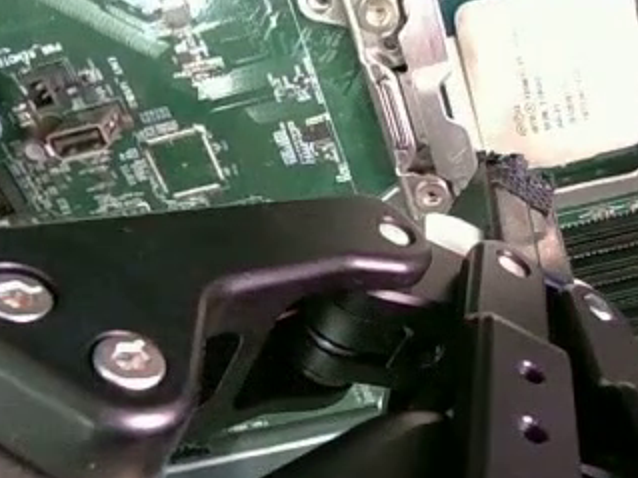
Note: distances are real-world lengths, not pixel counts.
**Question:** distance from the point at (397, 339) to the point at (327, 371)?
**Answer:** 11 millimeters

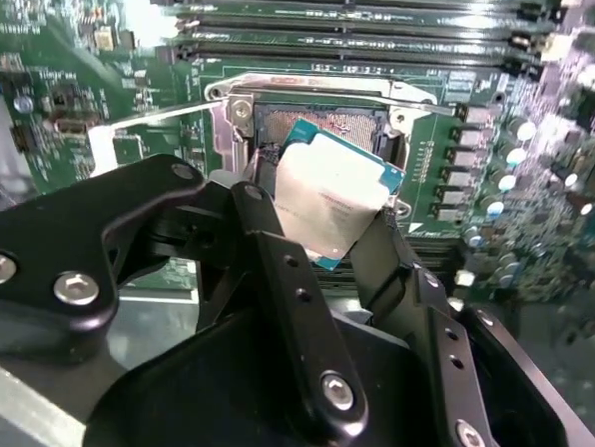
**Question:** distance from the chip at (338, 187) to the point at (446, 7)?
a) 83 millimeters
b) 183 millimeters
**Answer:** a

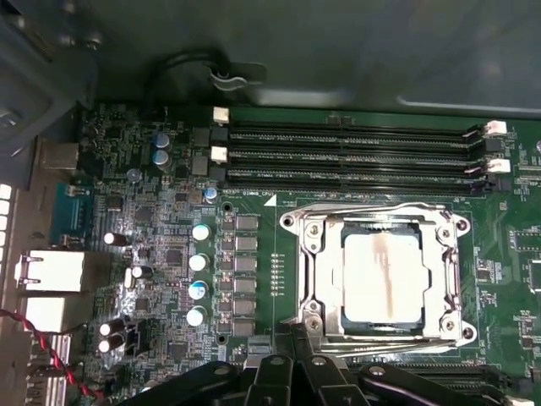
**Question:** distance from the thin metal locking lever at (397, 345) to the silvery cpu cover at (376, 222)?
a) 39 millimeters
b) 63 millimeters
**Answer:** b

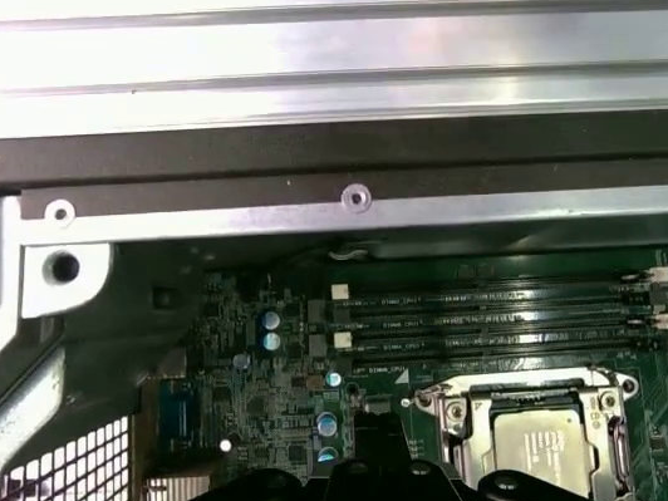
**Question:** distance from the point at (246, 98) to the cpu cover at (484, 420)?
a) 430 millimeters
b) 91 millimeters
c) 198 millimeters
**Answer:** c

